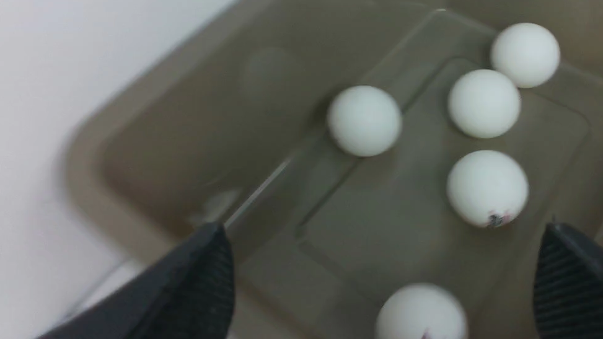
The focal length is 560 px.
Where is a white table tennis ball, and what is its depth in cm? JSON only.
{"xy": [487, 180], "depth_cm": 26.7}
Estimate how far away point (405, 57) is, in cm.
36.1
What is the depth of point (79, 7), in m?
0.200
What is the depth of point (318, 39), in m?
0.306
